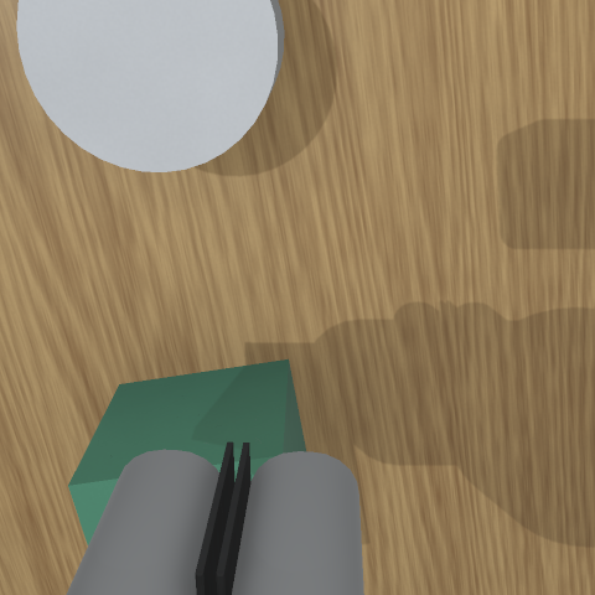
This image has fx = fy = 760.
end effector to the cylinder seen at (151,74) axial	86 millimeters
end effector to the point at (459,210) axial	127 millimeters
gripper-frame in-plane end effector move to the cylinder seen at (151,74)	left 26 millimeters / up 36 millimeters
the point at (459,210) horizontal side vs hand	right
